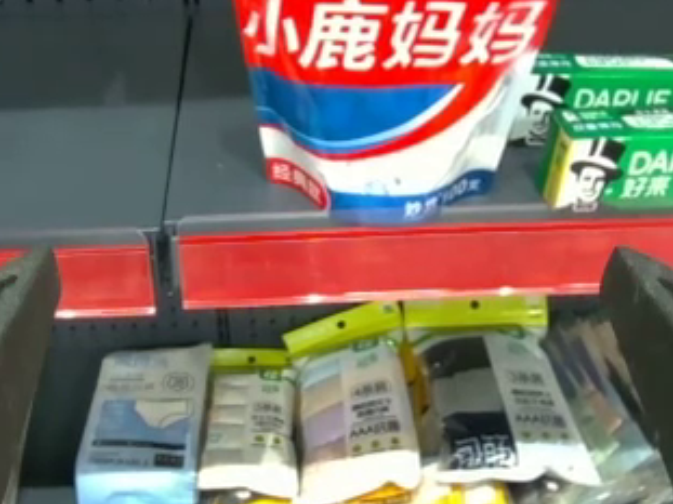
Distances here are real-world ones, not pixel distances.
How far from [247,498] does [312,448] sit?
8.2 centimetres

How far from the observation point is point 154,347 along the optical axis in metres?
0.80

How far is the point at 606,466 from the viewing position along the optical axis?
2.351 ft

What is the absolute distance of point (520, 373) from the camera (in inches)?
29.10

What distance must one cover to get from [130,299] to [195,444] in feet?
1.23

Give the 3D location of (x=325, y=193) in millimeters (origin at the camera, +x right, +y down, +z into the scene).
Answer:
(-7, -30, 373)

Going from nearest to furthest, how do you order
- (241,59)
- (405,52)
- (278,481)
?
(405,52), (241,59), (278,481)

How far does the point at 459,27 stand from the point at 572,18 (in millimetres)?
341

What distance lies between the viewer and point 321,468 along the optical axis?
693 millimetres

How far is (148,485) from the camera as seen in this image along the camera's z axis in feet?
2.21

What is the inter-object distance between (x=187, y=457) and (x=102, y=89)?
374 mm

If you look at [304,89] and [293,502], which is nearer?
[304,89]

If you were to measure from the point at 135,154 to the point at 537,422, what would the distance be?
47.2cm

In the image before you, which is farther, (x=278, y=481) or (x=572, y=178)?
(x=278, y=481)

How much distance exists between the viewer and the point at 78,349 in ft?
2.61

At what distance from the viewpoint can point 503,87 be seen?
1.142ft

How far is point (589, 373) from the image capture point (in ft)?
2.63

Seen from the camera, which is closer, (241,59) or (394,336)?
(241,59)

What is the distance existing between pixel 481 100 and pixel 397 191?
0.190 feet

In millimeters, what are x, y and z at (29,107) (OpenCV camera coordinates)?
(-209, -98, 471)

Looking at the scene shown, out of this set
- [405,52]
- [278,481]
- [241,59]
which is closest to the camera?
[405,52]

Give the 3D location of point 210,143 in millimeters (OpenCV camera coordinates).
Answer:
(-79, -66, 439)

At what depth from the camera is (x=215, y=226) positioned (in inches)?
14.58
